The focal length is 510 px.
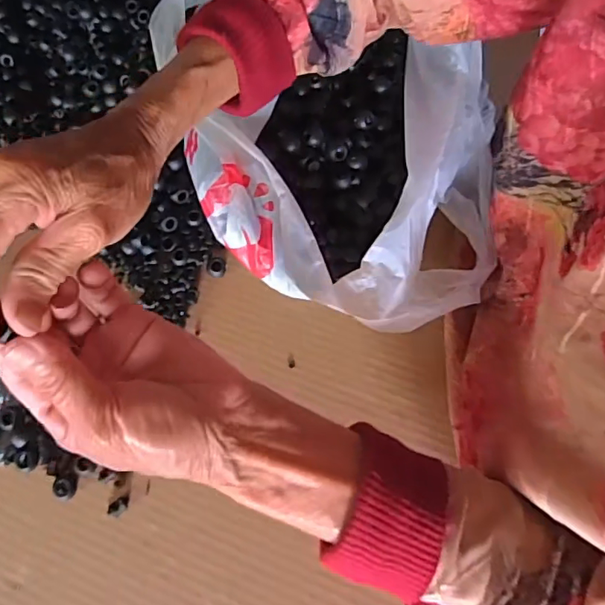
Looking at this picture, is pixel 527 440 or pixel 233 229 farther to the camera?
pixel 233 229

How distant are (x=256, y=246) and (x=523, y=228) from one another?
0.171 meters

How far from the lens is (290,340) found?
39.3cm

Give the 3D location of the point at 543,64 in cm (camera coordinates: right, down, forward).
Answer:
(12.3, -12.6, 26.9)

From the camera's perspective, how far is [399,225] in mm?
317

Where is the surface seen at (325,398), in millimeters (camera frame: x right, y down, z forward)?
(11, 62, 389)

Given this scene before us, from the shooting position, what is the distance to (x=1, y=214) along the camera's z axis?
0.176 meters

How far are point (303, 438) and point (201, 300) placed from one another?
15.9 cm

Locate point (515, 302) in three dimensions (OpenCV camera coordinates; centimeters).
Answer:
(13.3, -0.7, 36.4)

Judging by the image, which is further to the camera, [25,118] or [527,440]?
[25,118]

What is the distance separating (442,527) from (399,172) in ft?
0.697

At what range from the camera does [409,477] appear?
0.928 ft

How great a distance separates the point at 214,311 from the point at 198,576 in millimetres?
165

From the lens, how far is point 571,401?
29.1 cm

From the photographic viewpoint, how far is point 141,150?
0.220 metres

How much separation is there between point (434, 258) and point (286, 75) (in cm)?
18.8

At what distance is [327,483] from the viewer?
26.3 cm

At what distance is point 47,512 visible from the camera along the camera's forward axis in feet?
1.128

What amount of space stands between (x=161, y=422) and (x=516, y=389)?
0.210 meters

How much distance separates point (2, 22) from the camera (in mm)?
394
